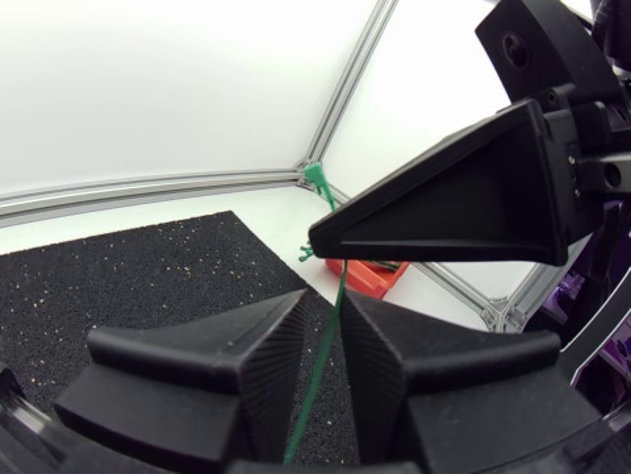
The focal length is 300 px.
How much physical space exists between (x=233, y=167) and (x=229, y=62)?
26.7cm

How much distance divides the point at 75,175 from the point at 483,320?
943 mm

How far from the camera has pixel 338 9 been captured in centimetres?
58.7

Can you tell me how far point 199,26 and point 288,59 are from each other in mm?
255

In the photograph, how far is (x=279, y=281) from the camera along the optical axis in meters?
0.480

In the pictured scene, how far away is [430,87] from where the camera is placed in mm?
663

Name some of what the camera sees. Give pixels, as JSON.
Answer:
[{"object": "strap", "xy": [333, 323]}]

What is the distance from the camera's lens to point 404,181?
8.7cm

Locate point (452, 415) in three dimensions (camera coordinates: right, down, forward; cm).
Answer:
(2.0, 2.7, 3.5)

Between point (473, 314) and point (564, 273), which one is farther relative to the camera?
point (473, 314)

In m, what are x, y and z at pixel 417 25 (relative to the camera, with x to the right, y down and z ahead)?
(0.279, -0.574, 0.632)

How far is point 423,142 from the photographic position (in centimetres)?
71.1

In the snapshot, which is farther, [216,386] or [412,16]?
[412,16]

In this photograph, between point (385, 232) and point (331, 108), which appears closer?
point (385, 232)

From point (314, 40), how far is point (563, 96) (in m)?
0.701

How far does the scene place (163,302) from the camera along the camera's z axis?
0.344m

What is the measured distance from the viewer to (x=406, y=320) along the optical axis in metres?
0.064

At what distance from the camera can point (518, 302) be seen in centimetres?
61.0
